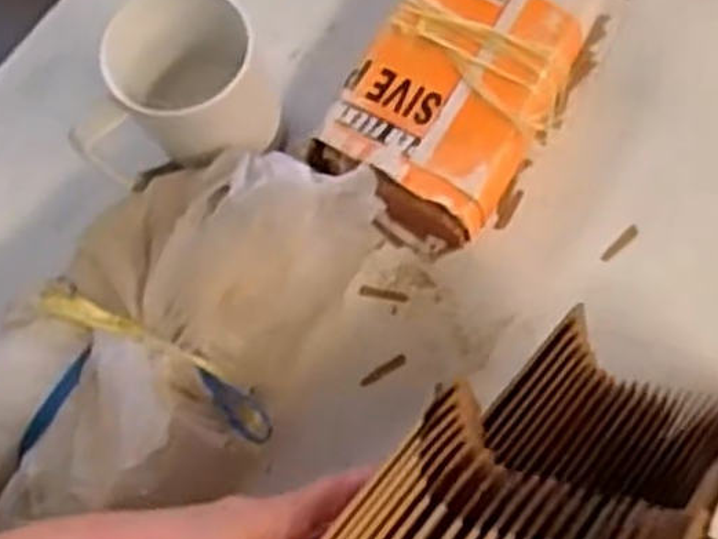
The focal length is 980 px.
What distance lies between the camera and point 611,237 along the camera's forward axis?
0.651 m

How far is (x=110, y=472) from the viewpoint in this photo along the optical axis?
50.7 centimetres

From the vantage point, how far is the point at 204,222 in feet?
1.898

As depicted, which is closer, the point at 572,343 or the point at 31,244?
the point at 572,343

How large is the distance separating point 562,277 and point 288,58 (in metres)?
0.258

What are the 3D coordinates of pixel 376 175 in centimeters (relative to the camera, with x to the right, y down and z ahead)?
(1.2, -6.0, 62.6)

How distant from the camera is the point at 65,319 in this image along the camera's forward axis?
60.4 cm

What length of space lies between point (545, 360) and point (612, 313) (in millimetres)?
138

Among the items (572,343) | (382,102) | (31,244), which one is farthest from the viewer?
(31,244)

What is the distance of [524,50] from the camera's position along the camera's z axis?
639 mm

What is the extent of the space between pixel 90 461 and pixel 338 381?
0.170 metres

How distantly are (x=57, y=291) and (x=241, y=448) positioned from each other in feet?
0.461

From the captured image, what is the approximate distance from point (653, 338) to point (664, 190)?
0.334 feet

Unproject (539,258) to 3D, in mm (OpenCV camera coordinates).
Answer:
(123, -7, 660)

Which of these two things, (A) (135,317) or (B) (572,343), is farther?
(A) (135,317)

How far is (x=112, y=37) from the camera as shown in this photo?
592mm

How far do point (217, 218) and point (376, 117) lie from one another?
13.3 centimetres

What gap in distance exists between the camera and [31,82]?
73.6cm

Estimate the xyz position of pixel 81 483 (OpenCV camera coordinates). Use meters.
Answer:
(-0.134, 0.105, 0.529)

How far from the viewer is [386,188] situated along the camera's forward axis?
62.6 centimetres

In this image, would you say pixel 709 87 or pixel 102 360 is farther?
pixel 709 87

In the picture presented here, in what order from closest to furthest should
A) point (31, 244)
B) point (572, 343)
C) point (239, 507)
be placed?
point (239, 507) < point (572, 343) < point (31, 244)

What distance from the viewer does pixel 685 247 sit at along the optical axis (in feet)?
2.087
